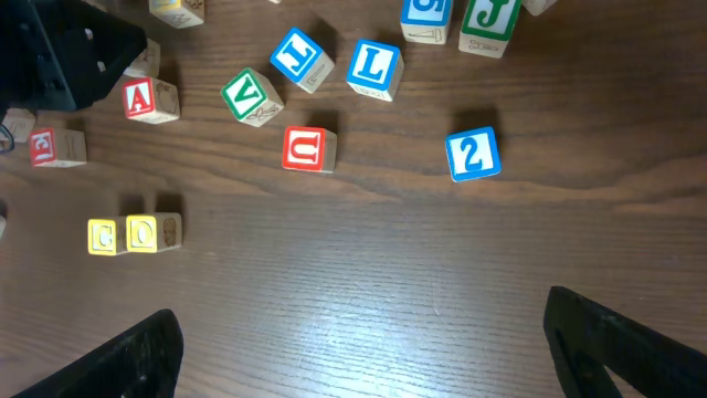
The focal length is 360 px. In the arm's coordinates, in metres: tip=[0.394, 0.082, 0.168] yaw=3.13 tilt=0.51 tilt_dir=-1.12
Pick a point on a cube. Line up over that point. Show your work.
Cube: pixel (251, 97)
Going straight down, the gripper lands at: (408, 251)
Error right in the picture ≈ -0.110 m
Error up in the picture ≈ 0.112 m
Picture right, in the arm's axes = (cos(yaw), sin(yaw)) = (cos(3.13), sin(3.13)) = (-1.000, 0.012)
Picture up, in the arm's axes = (-sin(yaw), cos(yaw)) = (-0.012, -1.000)
Move = error right · picture right + error up · picture up = -0.110 · (-1.000, 0.012) + 0.112 · (-0.012, -1.000) = (0.109, -0.113) m
Target = tip + move = (0.394, 0.082) + (0.109, -0.113) = (0.503, -0.031) m
Length of the move = √(0.109² + (-0.113)²) = 0.157 m
Already lined up (within 0.02 m)? 0.157 ≥ 0.02, so no
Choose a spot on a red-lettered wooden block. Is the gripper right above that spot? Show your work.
Red-lettered wooden block: pixel (310, 142)
Going straight down, the gripper lands at: (408, 251)
Error right in the picture ≈ -0.064 m
Error up in the picture ≈ 0.077 m
Picture right, in the arm's axes = (cos(yaw), sin(yaw)) = (cos(3.13), sin(3.13)) = (-1.000, 0.012)
Picture up, in the arm's axes = (-sin(yaw), cos(yaw)) = (-0.012, -1.000)
Move = error right · picture right + error up · picture up = -0.064 · (-1.000, 0.012) + 0.077 · (-0.012, -1.000) = (0.063, -0.078) m
Target = tip + move = (0.394, 0.082) + (0.063, -0.078) = (0.457, 0.004) m
Length of the move = √(0.063² + (-0.078)²) = 0.100 m
Lined up (within 0.02 m)? 0.100 ≥ 0.02, so no
